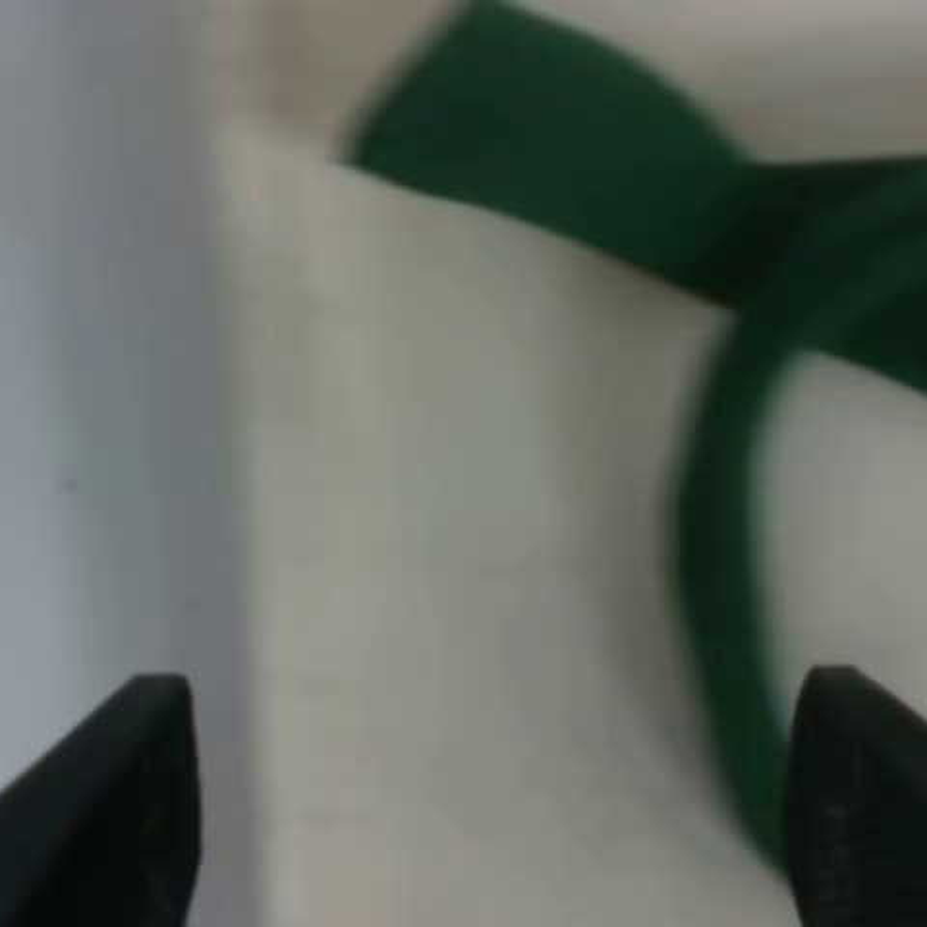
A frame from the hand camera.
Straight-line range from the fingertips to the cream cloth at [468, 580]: 0.120 m.
